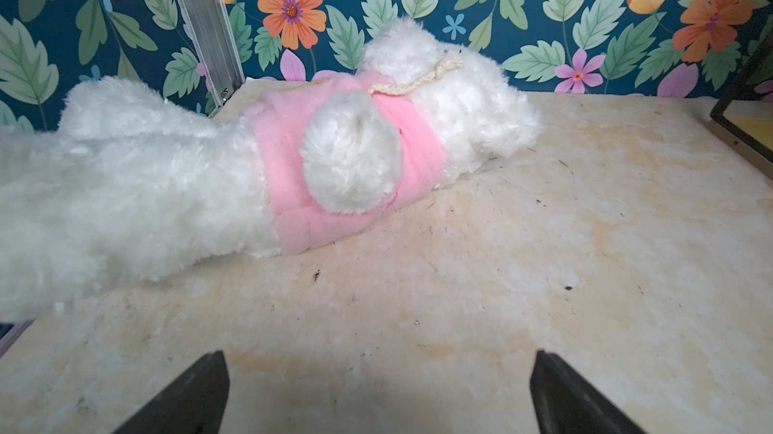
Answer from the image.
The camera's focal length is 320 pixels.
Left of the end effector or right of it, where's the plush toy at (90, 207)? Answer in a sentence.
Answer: To bring the tool in line with the plush toy at (90, 207), nudge it left.
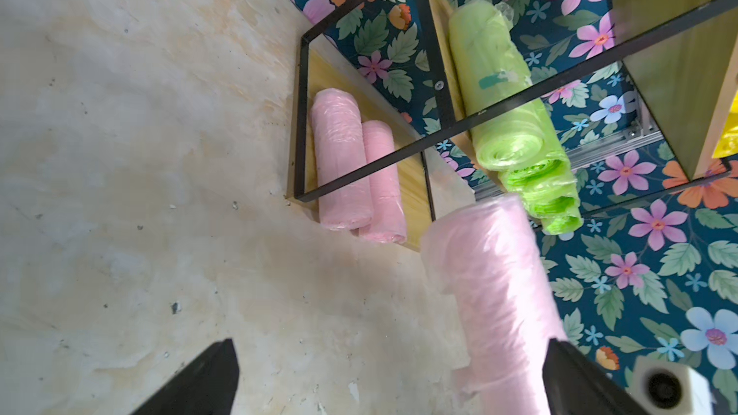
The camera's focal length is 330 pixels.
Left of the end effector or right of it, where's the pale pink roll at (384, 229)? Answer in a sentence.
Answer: To bring the tool in line with the pale pink roll at (384, 229), nudge it left.
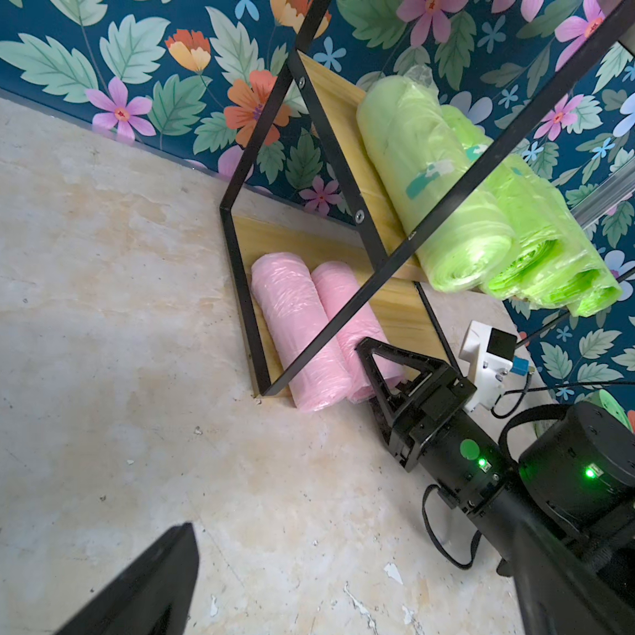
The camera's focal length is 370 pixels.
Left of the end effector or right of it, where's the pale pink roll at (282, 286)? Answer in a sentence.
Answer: To bring the tool in line with the pale pink roll at (282, 286), nudge it left.
